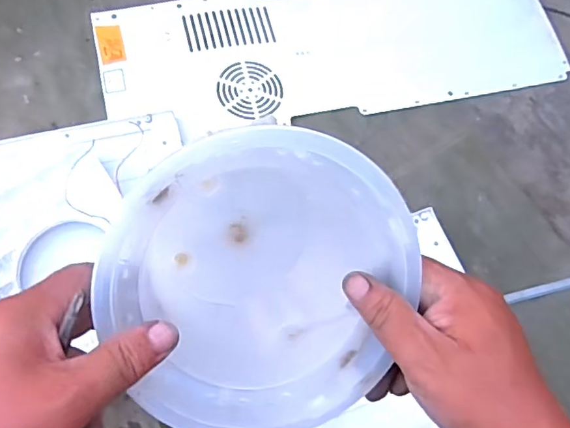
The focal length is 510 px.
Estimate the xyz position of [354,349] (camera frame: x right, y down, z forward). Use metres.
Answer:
(0.042, 0.082, 0.313)

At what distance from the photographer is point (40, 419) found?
0.688 ft

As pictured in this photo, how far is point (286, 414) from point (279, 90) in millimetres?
677

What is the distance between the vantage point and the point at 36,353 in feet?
0.74

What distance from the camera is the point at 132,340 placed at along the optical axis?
0.25 meters

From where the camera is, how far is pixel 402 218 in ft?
0.92

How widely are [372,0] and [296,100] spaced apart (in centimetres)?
27.2

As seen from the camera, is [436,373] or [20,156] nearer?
[436,373]

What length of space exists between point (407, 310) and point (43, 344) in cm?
18.2

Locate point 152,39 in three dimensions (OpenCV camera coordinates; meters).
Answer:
(-0.231, -0.304, 0.884)

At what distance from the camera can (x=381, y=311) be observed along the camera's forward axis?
0.28 metres

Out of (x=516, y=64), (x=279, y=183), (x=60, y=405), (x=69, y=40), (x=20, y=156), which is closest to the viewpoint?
(x=60, y=405)

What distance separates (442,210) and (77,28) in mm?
695

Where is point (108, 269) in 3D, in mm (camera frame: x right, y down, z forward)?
(-87, 27, 248)

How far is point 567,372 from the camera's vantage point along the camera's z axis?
795 millimetres

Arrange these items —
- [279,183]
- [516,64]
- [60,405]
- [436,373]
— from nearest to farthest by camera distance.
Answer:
[60,405] < [436,373] < [279,183] < [516,64]

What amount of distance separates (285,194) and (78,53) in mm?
644

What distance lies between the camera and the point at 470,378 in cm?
26.0

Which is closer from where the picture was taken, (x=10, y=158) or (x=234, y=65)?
(x=10, y=158)

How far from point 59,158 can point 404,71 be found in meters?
0.61

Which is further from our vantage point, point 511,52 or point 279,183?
point 511,52

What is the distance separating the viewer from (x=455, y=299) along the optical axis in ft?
0.90

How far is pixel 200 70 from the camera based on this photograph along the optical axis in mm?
878
